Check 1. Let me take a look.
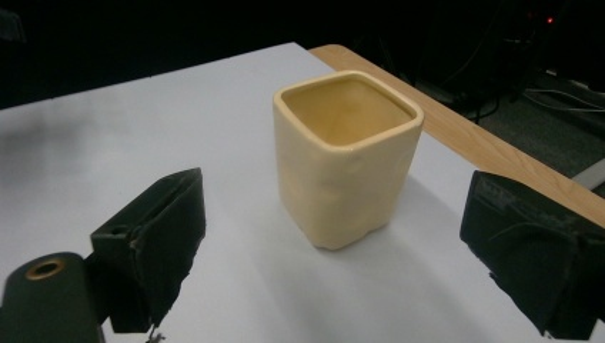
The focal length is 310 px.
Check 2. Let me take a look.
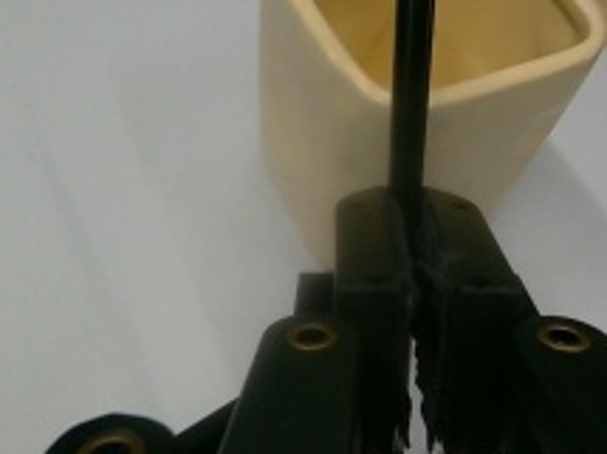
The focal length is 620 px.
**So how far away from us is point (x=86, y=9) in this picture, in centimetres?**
Around 30.4 centimetres.

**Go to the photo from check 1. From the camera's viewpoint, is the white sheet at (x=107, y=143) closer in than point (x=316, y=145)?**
No

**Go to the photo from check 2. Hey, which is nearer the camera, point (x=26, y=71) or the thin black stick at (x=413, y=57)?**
The thin black stick at (x=413, y=57) is in front.

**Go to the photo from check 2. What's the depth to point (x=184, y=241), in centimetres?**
Maybe 24.9 centimetres.

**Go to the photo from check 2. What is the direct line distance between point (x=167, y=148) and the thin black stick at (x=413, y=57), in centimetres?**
~19.4 centimetres

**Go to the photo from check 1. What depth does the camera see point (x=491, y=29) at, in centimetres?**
About 127.1 centimetres from the camera.

